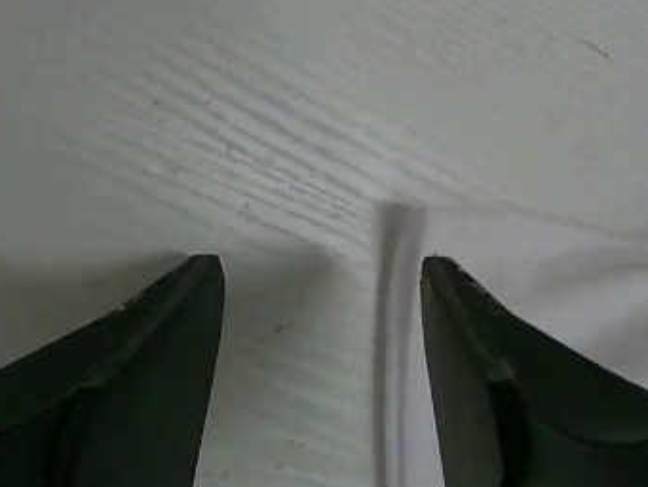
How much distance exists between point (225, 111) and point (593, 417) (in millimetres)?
107

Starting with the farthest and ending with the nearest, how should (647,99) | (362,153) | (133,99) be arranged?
(647,99), (362,153), (133,99)

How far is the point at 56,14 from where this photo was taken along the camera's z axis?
14.0cm

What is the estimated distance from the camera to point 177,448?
11.8 cm

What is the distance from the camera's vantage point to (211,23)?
0.153 m

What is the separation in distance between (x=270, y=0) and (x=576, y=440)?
12.7 cm

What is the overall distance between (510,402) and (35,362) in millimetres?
58

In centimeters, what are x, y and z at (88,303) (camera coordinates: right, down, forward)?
(-4.6, 1.2, 14.8)

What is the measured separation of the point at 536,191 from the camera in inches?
7.54

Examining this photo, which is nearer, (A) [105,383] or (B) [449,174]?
(A) [105,383]

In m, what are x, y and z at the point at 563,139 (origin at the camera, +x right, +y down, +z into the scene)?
(0.064, -0.028, 0.194)

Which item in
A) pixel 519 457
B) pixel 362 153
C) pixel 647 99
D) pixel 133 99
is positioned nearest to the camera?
pixel 519 457

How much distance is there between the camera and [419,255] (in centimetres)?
17.8

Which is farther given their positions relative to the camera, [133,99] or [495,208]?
[495,208]

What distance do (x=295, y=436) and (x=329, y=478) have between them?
1.4 centimetres

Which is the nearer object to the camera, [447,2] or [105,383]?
[105,383]

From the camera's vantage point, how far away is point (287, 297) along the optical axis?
0.541ft

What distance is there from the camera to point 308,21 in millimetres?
162

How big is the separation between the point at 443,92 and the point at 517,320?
85 mm

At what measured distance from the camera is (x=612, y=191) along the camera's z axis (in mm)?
203

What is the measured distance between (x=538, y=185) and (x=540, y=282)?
25mm

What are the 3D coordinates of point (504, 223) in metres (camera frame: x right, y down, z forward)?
(0.046, -0.005, 0.188)

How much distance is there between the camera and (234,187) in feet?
0.518
